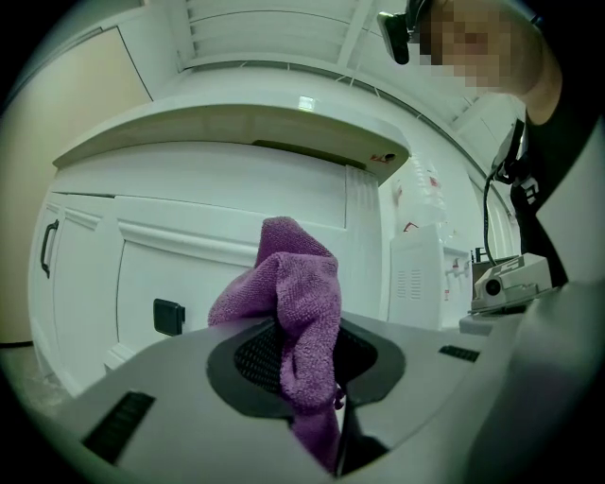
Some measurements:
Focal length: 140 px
i need the depth for the point at [369, 285]
(Unit: centimeters) Number only.

14.0

Which sits further from the lens, the point at [311, 302] or the point at [347, 259]?

point at [347, 259]

What's the depth of the point at [187, 215] in this frame, in centimeters? Number only.

11.0

Is the camera closer to the point at [178, 189] than to the point at [411, 293]? Reply YES or NO.

YES

I want to know how far the point at [311, 302] is from the point at [411, 293]. (Unit: centimeters) Number only.

63.7

